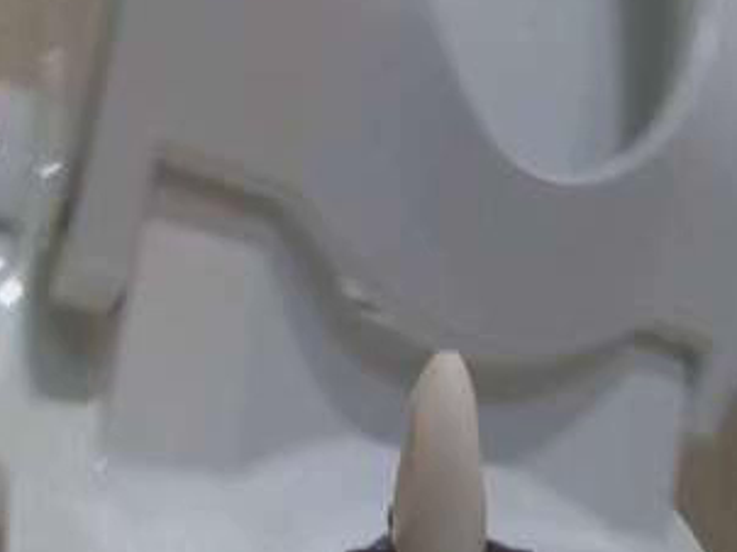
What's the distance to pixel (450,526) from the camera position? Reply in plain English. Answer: The z-distance from the camera to pixel (450,526) is 17.5 cm.
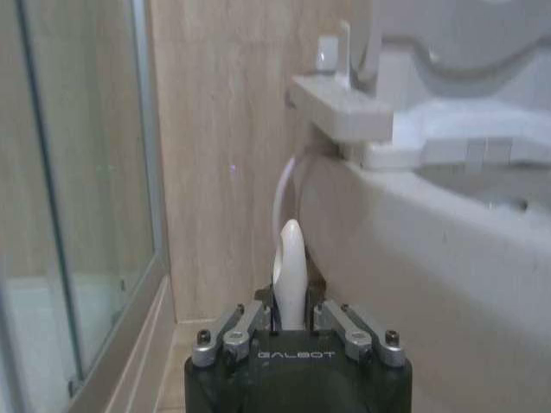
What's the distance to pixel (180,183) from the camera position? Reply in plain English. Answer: The z-distance from the camera to pixel (180,183) is 75.0 cm.
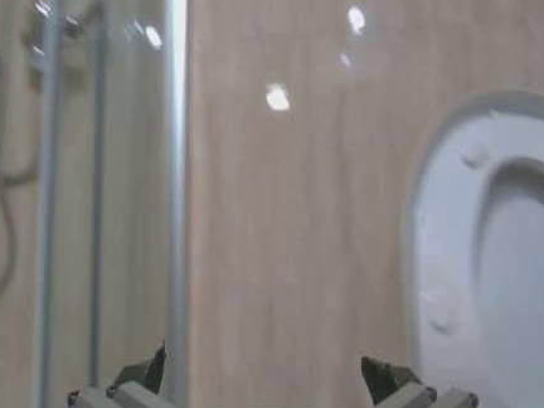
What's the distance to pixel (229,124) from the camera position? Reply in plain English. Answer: The z-distance from the camera to pixel (229,124) is 92.5 cm.
